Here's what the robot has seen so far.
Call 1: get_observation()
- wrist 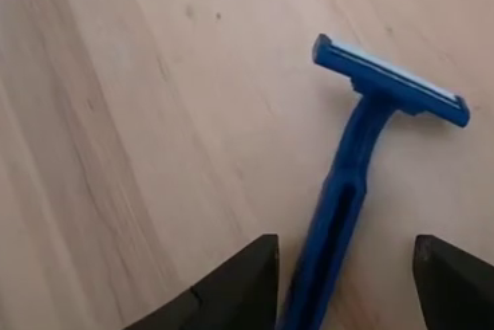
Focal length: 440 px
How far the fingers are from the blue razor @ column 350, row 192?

1.7 cm

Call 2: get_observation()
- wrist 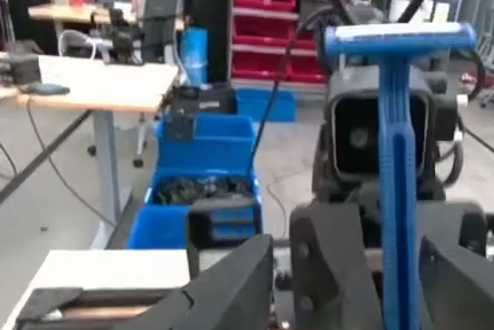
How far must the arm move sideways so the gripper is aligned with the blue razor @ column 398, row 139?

right: 1.4 cm

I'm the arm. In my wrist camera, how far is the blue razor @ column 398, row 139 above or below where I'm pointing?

up: 2.6 cm

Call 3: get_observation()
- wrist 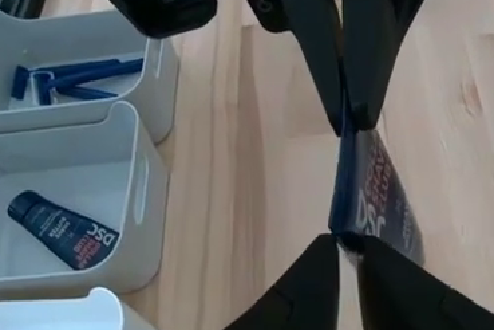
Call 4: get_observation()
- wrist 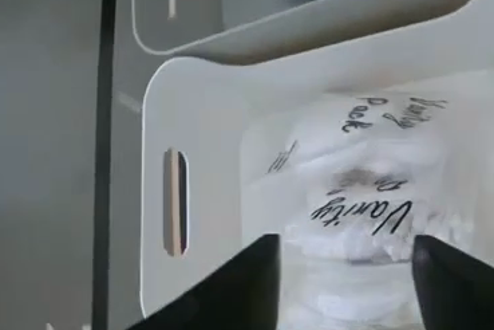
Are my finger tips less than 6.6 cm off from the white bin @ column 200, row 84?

no

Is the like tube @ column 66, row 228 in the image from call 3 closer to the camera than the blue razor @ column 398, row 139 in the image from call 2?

no

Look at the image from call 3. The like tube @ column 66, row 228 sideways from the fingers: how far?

left: 21.5 cm

